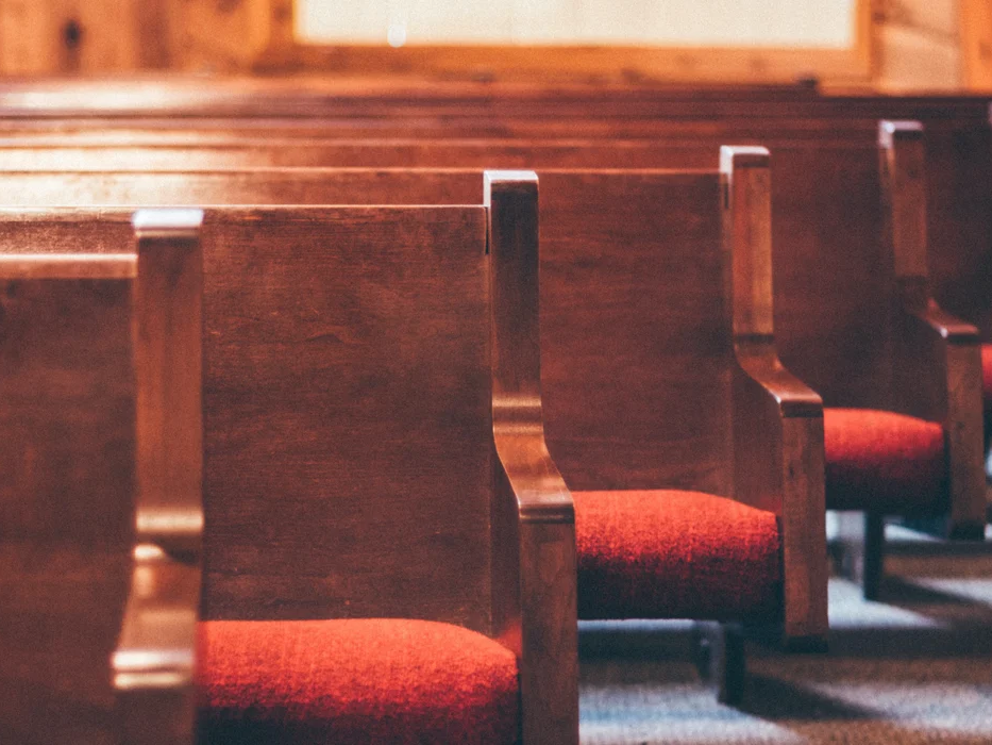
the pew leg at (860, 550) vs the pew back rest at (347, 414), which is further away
The pew leg lies farther out.
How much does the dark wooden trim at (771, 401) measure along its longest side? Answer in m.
Estimated 0.679 metres.
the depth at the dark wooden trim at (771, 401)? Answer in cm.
Approximately 221.3 centimetres.
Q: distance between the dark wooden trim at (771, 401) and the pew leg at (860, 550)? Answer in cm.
Somewhere around 91.2 centimetres.
